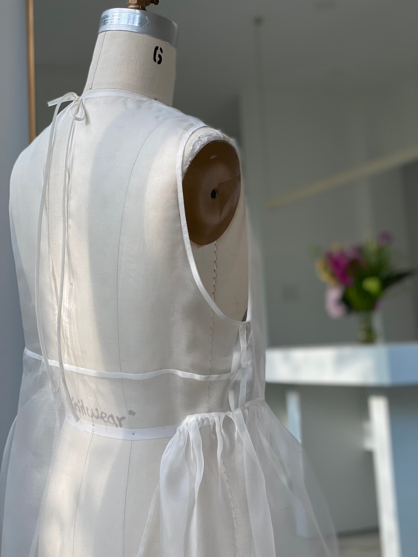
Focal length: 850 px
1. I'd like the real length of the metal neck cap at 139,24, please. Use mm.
102 millimetres
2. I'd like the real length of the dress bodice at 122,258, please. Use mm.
409 millimetres
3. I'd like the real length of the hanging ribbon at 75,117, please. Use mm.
416 millimetres
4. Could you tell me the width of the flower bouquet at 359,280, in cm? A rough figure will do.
27 centimetres
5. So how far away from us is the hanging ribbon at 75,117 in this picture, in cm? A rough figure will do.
107 centimetres
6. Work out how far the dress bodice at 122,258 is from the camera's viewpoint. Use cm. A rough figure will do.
103 centimetres
